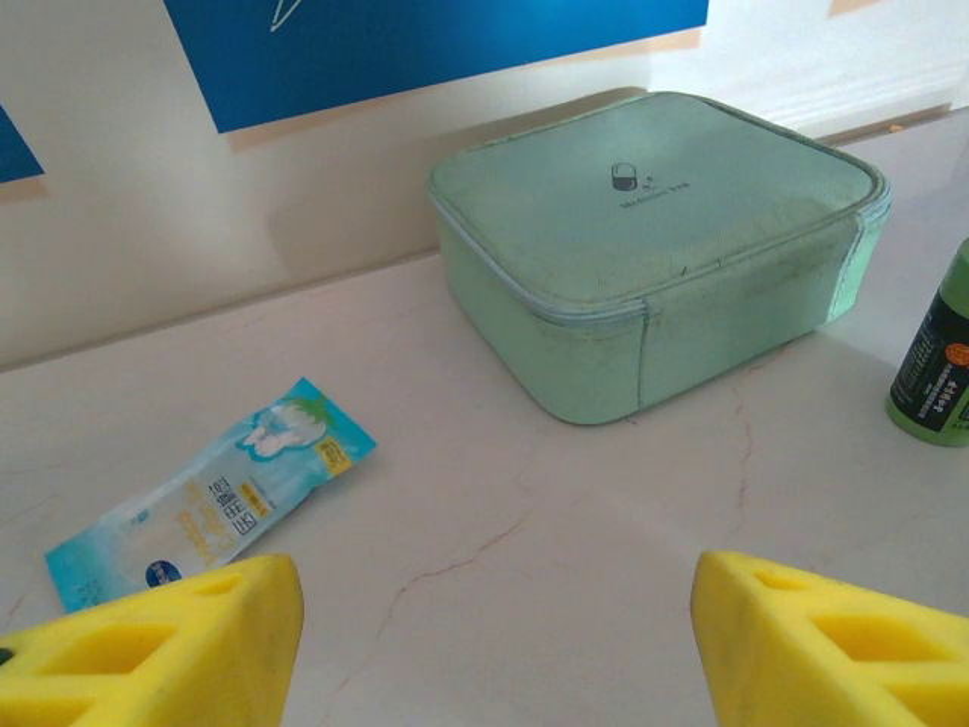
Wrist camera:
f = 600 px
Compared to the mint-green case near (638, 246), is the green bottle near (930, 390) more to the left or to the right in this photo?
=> Right
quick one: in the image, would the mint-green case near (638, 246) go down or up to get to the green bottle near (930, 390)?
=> Down
